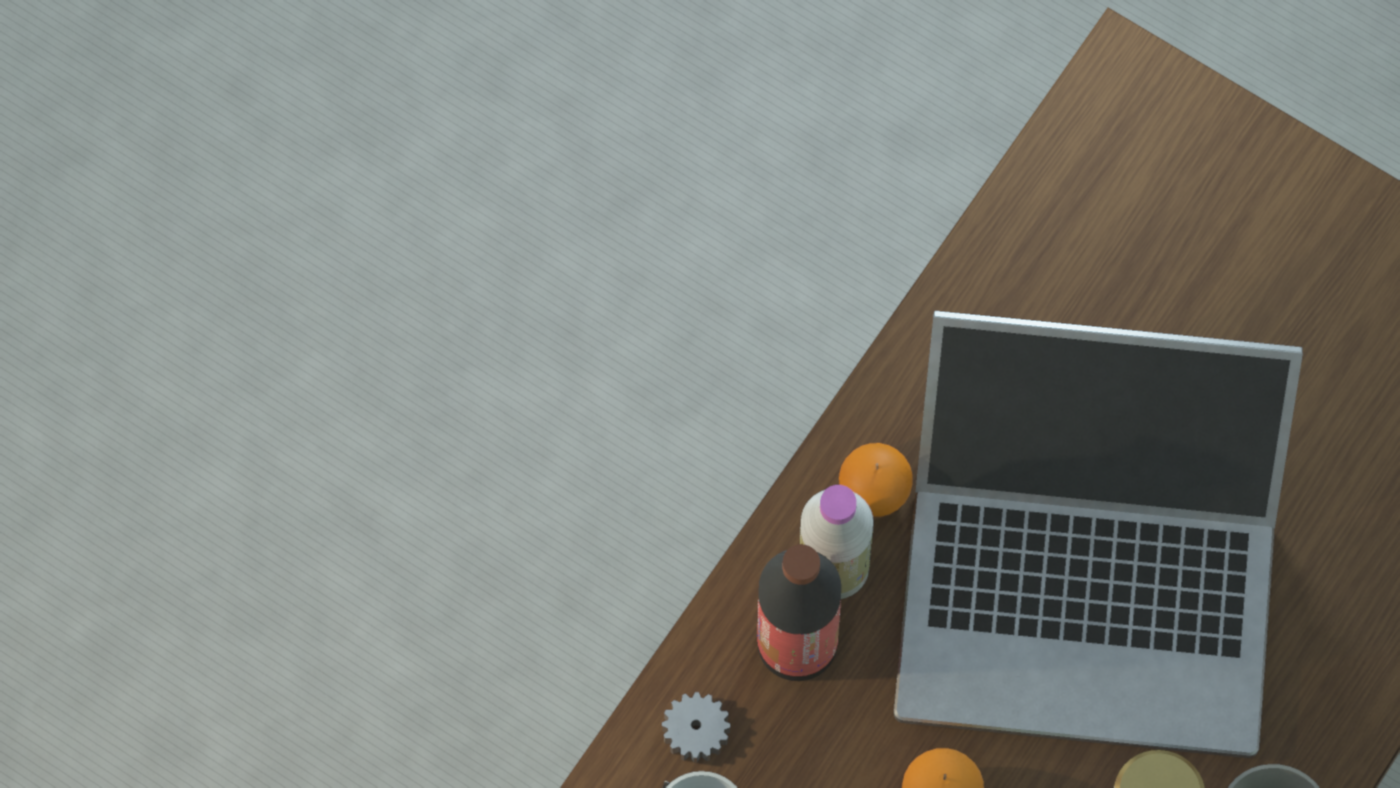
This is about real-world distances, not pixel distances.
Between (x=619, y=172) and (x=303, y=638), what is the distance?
58.1cm

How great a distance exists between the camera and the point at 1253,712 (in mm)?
4189

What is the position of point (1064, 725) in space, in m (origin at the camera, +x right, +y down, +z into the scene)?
(0.304, 0.277, 4.186)

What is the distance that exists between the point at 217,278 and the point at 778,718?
1.071m

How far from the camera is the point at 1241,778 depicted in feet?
13.446

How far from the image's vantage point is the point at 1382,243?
4.350 m

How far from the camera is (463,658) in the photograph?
489.3 cm

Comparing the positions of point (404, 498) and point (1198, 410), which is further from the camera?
point (404, 498)

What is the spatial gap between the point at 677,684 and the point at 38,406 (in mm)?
1030

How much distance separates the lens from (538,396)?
498.9 centimetres

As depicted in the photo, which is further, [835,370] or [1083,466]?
[835,370]

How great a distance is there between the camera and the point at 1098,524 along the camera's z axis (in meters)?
4.247

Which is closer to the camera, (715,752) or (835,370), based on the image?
(715,752)

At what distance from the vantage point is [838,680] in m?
4.213

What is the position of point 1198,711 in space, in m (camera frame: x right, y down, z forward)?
(0.416, 0.265, 4.190)

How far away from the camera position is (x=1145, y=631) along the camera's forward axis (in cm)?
421.3

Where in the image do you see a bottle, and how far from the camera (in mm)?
(840,533), 4114 mm

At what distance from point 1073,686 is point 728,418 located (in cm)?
86.1
